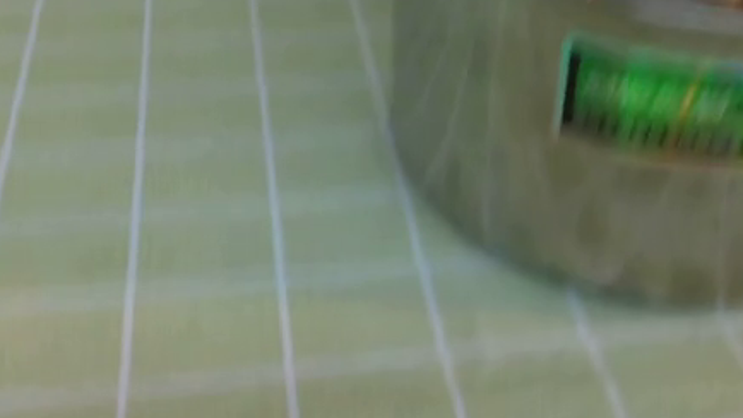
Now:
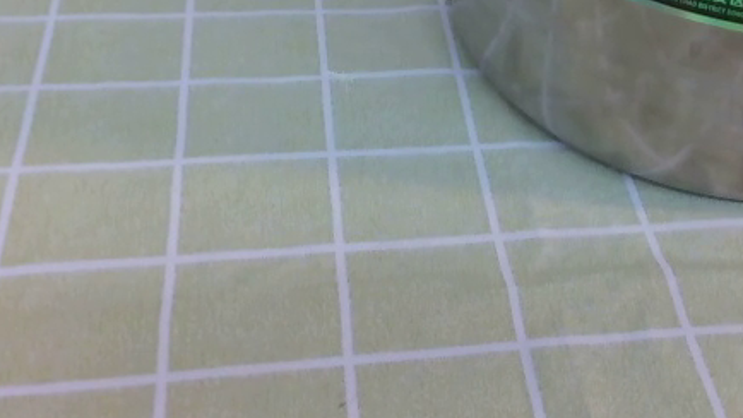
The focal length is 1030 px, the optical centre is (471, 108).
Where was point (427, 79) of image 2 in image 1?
[372, 205]
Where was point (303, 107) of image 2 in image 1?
[252, 239]
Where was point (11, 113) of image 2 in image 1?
out of view
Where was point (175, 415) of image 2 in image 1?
out of view
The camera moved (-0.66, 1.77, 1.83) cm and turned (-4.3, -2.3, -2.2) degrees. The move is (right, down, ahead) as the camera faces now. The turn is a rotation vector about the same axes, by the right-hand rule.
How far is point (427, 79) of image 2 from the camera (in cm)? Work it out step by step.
In image 1: (372, 205)
Lens distortion: small
Corrected for the turn = (372, 205) rotated by (4.3, 2.3, 2.2) degrees = (412, 124)
Parallax in y = 124 − 79 = 45 px
Pixels from centre = 124 − 108 = 16 px
Depth = (focal length × move down − pixels from centre × move ahead) ÷ parallax = (1030 × 1.77 − 16 × 1.83) ÷ 45 = (1823.1 − 29.28) ÷ 45 = 1793.82 ÷ 45 = 39.9 cm
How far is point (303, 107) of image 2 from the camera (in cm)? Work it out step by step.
In image 1: (252, 239)
Lens distortion: small
Corrected for the turn = (252, 239) rotated by (4.3, 2.3, 2.2) degrees = (293, 153)
Parallax in y = 153 − 107 = 46 px
Pixels from centre = 153 − 108 = 45 px
Depth = (focal length × move down − pixels from centre × move ahead) ÷ parallax = (1030 × 1.77 − 45 × 1.83) ÷ 46 = (1823.1 − 82.35) ÷ 46 = 1740.75 ÷ 46 = 37.8 cm
